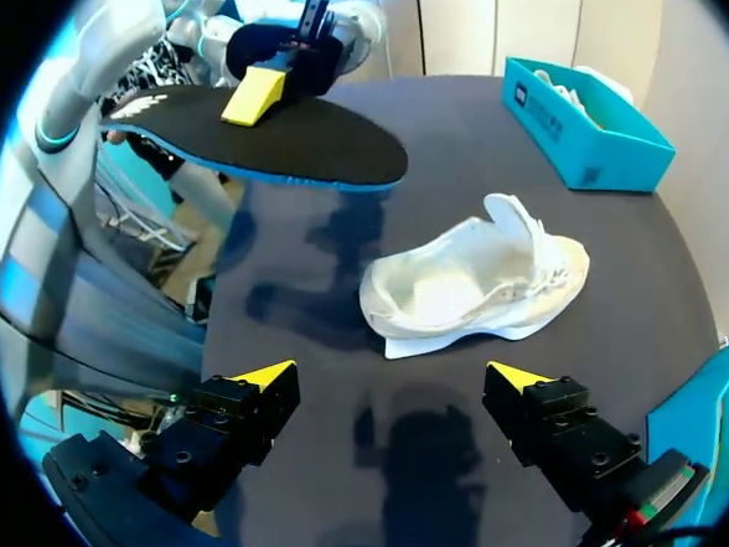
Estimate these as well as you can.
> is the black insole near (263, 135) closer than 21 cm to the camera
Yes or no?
yes
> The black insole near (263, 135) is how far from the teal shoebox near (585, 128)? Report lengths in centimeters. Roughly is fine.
45
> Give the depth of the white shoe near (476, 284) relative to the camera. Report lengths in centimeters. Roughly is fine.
26
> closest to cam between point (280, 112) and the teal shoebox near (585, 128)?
point (280, 112)
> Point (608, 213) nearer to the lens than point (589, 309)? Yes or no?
no
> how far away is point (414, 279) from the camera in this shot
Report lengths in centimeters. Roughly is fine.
26
